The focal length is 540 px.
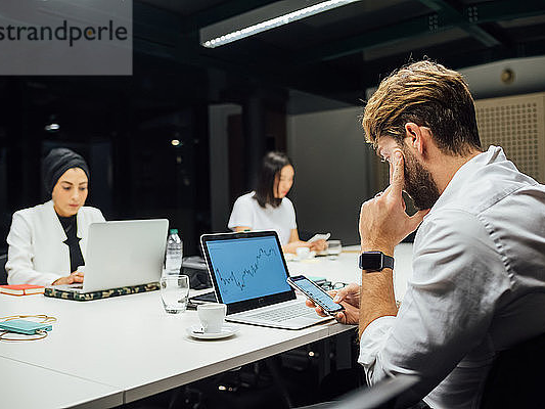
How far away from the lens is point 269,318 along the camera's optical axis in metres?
1.63

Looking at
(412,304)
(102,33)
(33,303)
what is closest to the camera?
(412,304)

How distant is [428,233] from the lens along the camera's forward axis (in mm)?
1068

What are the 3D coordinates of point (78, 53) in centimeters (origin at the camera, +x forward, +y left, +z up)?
(434, 155, 121)

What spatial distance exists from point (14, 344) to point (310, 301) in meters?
0.85

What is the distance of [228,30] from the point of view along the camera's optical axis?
14.6ft

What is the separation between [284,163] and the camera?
4.24 m

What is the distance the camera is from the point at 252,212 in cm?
420

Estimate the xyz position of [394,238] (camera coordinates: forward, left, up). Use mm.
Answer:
(1451, -330, -93)

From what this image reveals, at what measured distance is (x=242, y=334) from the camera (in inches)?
57.8

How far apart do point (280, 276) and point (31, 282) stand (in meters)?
1.38

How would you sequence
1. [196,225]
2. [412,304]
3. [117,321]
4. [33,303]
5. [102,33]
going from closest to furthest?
[412,304]
[117,321]
[33,303]
[102,33]
[196,225]

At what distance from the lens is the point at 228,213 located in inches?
219

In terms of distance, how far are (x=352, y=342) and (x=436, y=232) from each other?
103 cm

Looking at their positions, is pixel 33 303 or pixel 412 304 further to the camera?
pixel 33 303

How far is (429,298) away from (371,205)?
497mm

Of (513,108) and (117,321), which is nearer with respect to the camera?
(117,321)

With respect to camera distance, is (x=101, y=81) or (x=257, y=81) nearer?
(x=101, y=81)

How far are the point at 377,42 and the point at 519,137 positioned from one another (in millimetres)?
1626

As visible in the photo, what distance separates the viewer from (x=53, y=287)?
2158 millimetres

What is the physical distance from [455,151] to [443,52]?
4.60 m

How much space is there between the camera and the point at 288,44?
557 centimetres

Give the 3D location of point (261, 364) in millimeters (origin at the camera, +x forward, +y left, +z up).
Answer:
(2283, 47, -679)
